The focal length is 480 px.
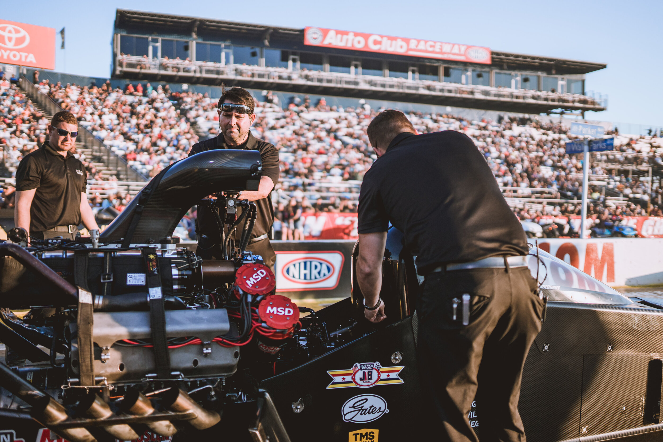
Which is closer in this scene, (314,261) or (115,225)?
(115,225)

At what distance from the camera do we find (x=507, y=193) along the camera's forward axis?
17.9 metres

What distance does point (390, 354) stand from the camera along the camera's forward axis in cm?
214

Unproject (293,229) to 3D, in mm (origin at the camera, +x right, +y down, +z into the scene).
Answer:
(-1000, 226, 12844)

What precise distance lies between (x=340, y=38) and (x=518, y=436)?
88.3ft

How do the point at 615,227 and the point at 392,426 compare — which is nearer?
the point at 392,426

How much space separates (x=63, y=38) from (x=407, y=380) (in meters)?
26.7

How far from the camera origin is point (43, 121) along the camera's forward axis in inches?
591

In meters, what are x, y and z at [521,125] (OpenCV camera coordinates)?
(9.64, -4.84, 24.48)

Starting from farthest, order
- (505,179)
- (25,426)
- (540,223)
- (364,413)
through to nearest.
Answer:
1. (505,179)
2. (540,223)
3. (364,413)
4. (25,426)

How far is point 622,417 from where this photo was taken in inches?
98.8

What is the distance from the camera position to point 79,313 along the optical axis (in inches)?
63.9

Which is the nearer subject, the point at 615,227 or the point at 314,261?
the point at 314,261

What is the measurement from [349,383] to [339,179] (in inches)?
585

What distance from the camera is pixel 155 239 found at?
2.29 m

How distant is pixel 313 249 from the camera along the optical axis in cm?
770

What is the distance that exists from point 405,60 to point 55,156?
26.9 meters

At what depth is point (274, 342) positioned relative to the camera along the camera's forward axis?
6.27ft

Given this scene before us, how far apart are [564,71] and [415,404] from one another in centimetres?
3481

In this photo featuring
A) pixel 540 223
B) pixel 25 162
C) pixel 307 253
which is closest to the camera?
pixel 25 162

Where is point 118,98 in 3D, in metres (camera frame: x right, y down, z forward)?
(-7.77, -4.47, 17.55)

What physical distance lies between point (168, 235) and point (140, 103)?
17.3m

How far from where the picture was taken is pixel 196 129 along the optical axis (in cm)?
1783
